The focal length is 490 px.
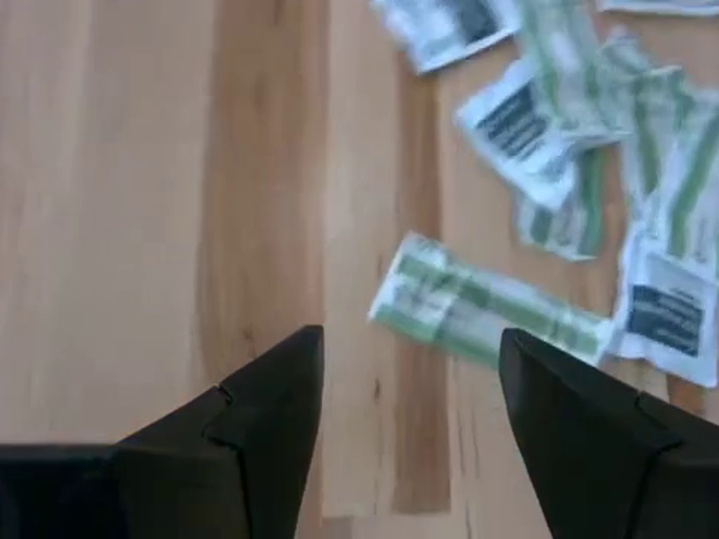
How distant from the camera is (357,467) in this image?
16.0cm

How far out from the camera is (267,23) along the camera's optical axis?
190mm

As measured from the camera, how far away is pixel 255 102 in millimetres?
183

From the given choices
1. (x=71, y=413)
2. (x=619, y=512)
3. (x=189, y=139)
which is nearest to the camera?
(x=619, y=512)

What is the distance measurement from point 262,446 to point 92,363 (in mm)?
118

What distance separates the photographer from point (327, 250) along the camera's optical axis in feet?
0.572

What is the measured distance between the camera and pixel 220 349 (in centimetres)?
16.2

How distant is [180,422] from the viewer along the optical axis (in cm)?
6.5

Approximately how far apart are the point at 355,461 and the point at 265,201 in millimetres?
95

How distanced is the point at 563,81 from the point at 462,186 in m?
0.067

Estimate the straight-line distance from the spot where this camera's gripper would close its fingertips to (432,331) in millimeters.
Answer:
64

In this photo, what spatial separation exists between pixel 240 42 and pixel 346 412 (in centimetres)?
14.3

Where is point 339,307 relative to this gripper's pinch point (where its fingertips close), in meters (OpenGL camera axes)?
(-0.020, 0.007, -0.062)

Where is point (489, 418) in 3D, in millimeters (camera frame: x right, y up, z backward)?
(46, -53, -169)

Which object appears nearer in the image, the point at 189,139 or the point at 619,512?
the point at 619,512

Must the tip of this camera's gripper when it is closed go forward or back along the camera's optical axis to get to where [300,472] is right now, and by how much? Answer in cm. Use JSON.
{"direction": "back", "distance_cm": 2.6}

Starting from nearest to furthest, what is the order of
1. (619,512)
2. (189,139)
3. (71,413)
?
1. (619,512)
2. (71,413)
3. (189,139)

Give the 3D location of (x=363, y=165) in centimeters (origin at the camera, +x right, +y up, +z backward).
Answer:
(0.2, 3.9, -18.3)

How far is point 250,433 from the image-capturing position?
62 millimetres

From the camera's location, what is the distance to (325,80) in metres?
0.188

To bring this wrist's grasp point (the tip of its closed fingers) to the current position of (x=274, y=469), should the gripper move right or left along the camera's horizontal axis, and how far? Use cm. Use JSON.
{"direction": "left", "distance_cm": 2.5}

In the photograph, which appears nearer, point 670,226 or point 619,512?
point 619,512

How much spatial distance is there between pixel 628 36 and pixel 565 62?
0.121ft

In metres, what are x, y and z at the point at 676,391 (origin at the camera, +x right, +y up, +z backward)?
(0.121, -0.047, -0.180)

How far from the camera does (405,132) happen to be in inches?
7.41

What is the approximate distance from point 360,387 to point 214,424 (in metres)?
0.105
